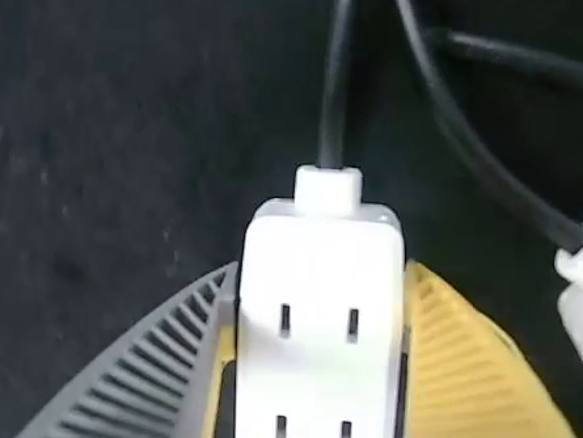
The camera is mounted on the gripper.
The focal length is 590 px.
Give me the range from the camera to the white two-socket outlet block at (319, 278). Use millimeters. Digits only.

102

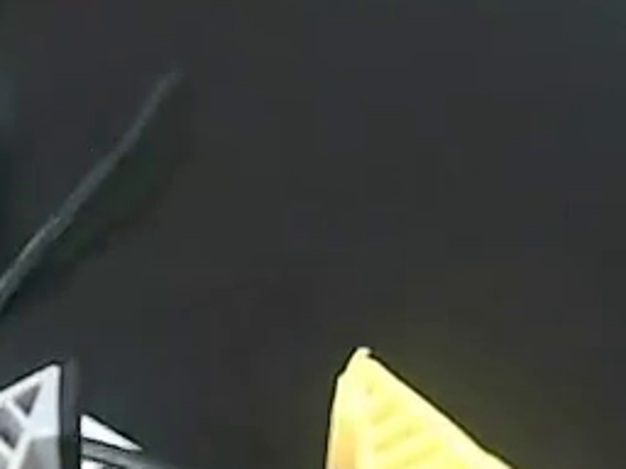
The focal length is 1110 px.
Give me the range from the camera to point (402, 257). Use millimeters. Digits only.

335

